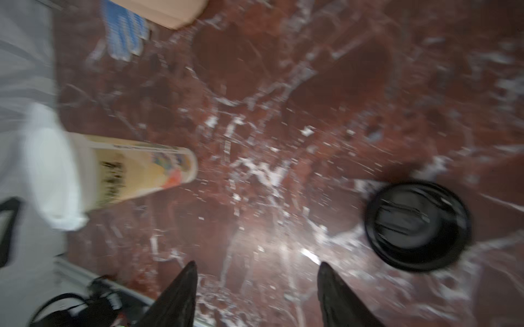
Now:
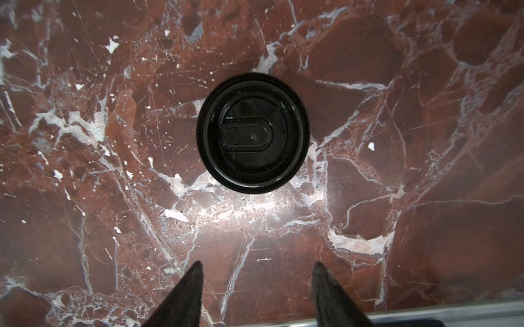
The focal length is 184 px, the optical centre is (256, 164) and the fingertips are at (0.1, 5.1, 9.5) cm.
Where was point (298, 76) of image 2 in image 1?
[464, 187]
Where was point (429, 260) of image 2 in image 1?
out of view
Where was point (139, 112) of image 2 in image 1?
[309, 175]
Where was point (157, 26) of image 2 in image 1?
[345, 127]
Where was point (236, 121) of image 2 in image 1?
[393, 206]
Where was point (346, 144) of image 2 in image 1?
[507, 258]
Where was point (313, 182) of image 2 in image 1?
[459, 280]
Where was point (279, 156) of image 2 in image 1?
[423, 245]
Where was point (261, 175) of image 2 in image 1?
[402, 253]
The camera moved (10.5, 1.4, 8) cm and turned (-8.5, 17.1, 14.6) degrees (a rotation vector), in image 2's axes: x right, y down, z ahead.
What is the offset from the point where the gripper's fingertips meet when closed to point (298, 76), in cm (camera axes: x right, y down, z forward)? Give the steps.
Same point in image 1: (464, 187)
Lens distortion: small
Without the rotation = (464, 187) rotated by (8.5, -17.1, -14.6) degrees = (366, 122)
Disparity in x = 366 - 298 = 68 px
Pixels from centre = 366 - 256 = 110 px
Depth = (focal length · move right - pixels from centre · move ahead) / disparity = (184 · 10.5 - 110 · 8) / 68 = (1932 - 880) / 68 = 1052 / 68 = 15.5 cm
Right of the camera ≈ 3.6 cm
Down from the camera ≈ -6.8 cm
Offset = (right, down, depth) - fingertips = (3.6, -6.8, 15.5) - (0.1, 5.1, 9.5) = (3.5, -11.9, 6.0) cm
Between the fingers? no
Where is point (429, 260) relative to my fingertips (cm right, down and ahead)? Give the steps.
Same point in image 1: out of view, so can't triangulate
Estimated depth ≈ 18.6 cm
Right of the camera ≈ 17.6 cm
Down from the camera ≈ 9.1 cm
Offset = (right, down, depth) - fingertips = (17.6, 9.1, 18.6) - (0.1, 5.1, 9.5) = (17.5, 4.0, 9.1) cm
Between the fingers? no
